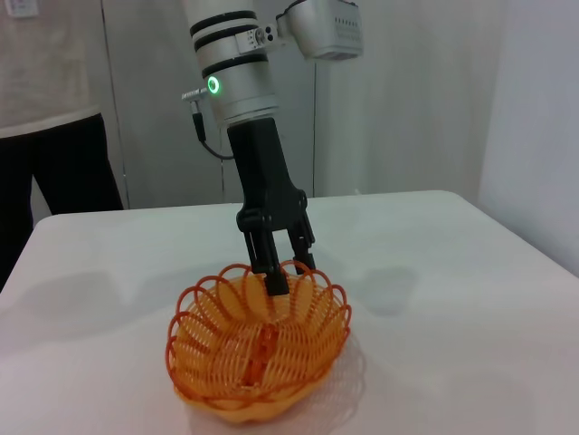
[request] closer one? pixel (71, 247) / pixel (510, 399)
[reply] pixel (510, 399)
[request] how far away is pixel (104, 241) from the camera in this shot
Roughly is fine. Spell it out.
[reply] sixty-eight centimetres
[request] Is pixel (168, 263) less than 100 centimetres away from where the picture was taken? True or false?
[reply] true
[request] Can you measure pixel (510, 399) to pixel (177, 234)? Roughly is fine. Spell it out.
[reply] forty-three centimetres
